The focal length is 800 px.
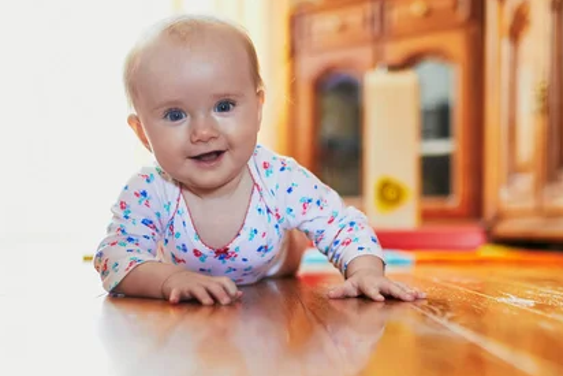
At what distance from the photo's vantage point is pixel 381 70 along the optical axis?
8.31 ft

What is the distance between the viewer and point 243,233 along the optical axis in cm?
106

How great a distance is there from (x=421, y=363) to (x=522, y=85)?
1704 mm

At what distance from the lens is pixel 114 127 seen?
8.32ft

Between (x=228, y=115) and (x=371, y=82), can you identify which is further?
(x=371, y=82)

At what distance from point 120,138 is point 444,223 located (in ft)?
3.47

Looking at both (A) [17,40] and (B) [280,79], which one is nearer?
(A) [17,40]

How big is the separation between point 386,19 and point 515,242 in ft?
2.96

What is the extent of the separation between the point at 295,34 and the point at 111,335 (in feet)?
7.99

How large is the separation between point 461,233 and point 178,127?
1395 mm

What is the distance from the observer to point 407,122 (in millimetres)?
2287

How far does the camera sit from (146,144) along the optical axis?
3.31 feet

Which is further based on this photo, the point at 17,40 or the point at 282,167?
the point at 17,40

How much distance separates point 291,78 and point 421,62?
1.84ft

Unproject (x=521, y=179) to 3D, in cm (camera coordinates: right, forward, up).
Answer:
(62, 204, 2)

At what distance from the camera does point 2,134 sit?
2.25m

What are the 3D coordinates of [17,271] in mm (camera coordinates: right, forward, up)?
(-482, 1481, -152)

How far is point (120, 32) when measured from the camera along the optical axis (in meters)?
2.60

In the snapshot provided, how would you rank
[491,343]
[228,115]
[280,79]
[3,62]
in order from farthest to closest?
[280,79], [3,62], [228,115], [491,343]

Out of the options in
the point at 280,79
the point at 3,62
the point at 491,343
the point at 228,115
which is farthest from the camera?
the point at 280,79

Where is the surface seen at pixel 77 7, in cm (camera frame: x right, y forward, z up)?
(-62, 247, 55)

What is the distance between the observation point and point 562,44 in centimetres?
179

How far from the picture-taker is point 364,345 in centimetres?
56
